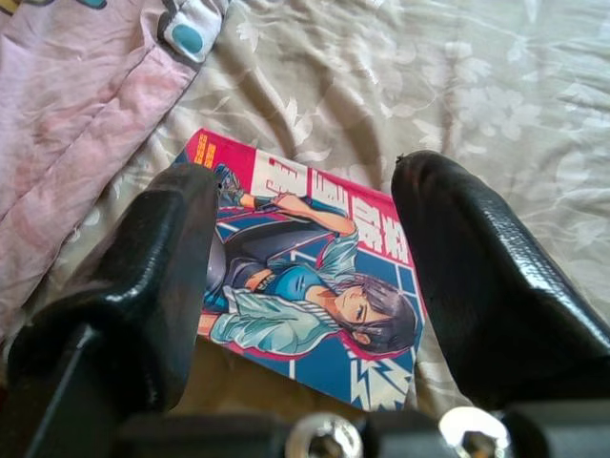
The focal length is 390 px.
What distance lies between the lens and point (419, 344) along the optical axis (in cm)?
24.4

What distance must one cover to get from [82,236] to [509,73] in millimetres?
420

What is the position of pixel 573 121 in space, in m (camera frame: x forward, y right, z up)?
(0.352, 0.258, 0.098)

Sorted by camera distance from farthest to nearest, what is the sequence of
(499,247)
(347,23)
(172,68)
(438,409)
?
(347,23), (172,68), (438,409), (499,247)

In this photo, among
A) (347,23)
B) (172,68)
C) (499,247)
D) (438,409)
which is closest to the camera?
(499,247)

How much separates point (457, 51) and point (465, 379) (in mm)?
408

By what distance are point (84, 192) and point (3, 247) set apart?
61 millimetres

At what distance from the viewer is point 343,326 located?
0.778 ft

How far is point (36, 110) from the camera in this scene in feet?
0.996

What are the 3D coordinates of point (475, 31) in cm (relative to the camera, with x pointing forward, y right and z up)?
(41.3, 19.4, 21.4)

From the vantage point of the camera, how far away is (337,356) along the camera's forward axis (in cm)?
22.7

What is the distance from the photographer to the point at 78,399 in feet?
0.180

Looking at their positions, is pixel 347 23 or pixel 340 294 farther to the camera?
pixel 347 23

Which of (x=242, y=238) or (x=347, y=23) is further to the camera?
(x=347, y=23)

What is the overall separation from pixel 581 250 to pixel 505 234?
28.9 centimetres

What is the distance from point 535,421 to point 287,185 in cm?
25.3

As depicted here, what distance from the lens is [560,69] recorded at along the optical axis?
0.390 metres

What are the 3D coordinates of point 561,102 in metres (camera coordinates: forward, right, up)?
(0.364, 0.256, 0.120)

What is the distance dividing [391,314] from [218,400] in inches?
4.74

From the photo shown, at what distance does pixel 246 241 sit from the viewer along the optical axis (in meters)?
0.264

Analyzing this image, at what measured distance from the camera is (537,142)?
33.7 cm

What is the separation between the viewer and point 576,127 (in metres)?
0.348

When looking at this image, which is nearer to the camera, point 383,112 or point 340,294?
point 340,294
